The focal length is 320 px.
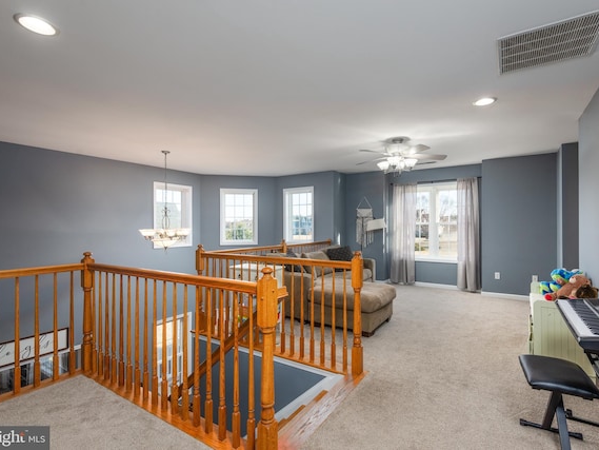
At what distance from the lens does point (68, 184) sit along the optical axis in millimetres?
4992

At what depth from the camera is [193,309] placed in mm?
6243

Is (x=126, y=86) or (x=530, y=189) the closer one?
(x=126, y=86)

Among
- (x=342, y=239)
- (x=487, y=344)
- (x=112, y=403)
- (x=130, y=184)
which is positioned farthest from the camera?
(x=342, y=239)

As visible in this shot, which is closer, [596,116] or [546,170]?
[596,116]

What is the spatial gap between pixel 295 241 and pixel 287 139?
3.36 m

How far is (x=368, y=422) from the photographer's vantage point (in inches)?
82.0

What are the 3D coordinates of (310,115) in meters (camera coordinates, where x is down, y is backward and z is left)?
(-1.13, -3.27, -0.11)

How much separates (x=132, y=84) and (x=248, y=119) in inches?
45.4

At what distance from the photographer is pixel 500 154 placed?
5028mm

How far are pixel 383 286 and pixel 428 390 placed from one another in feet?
5.72

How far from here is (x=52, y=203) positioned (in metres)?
4.79

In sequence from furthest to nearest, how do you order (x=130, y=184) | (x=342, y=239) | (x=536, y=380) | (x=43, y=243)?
1. (x=342, y=239)
2. (x=130, y=184)
3. (x=43, y=243)
4. (x=536, y=380)

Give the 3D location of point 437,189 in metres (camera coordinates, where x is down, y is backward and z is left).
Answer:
(-0.73, -6.34, -2.81)

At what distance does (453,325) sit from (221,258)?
120 inches

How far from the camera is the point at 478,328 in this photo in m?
3.84

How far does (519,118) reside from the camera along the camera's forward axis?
3.30 metres

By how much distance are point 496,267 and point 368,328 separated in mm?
3207

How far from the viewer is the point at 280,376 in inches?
126

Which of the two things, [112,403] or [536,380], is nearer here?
[536,380]

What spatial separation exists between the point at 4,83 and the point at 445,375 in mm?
4289

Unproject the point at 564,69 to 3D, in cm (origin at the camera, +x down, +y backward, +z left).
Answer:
(-114, -224, -195)

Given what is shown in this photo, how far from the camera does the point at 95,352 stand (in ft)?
9.45
